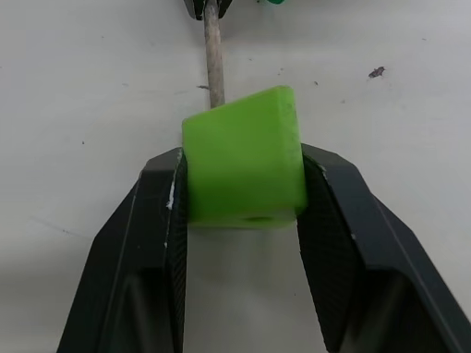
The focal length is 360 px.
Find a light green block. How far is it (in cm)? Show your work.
Location: (241, 146)
Edges: (187, 165), (301, 154)
Apparent size = sqrt((301 - 187)^2 + (165 - 154)^2) = 115 px
Actual size ≈ 2.7 cm
Depth = focal length * actual size / apparent size = 360 * 2.7 / 115 = 8.5 cm
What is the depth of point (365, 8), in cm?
13.3
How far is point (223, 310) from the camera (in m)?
0.090
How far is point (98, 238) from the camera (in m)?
0.065
